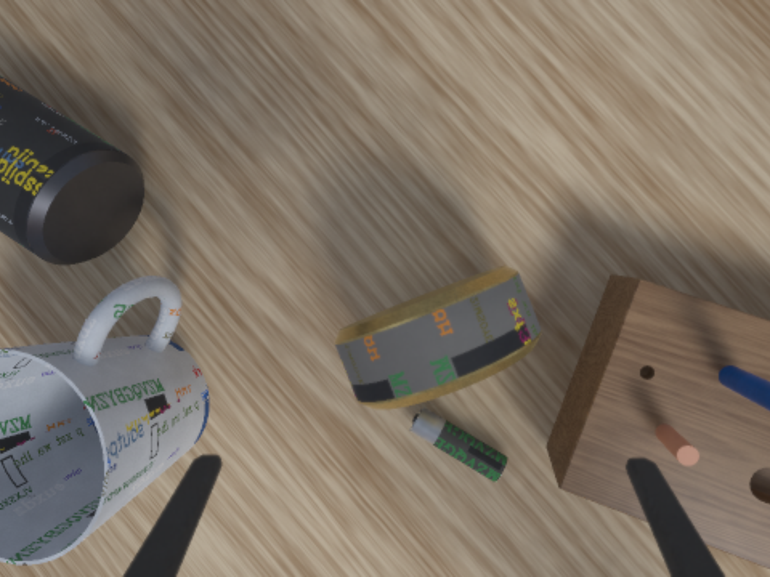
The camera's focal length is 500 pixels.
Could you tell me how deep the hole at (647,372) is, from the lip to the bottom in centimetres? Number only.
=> 0.7
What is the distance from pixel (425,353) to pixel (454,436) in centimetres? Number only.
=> 9.2
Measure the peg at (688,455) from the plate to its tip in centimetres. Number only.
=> 2.3
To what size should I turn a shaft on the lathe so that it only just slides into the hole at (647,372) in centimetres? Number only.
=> 0.6
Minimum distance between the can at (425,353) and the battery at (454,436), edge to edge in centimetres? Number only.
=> 2.0
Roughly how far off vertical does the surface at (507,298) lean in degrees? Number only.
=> 35
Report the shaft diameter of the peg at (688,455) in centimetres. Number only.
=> 0.7
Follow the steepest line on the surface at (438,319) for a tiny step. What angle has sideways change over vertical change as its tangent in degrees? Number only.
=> 77
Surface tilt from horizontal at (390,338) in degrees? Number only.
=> 14
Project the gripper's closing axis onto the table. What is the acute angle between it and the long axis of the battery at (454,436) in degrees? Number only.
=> 29
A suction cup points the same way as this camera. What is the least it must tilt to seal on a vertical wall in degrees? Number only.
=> 78
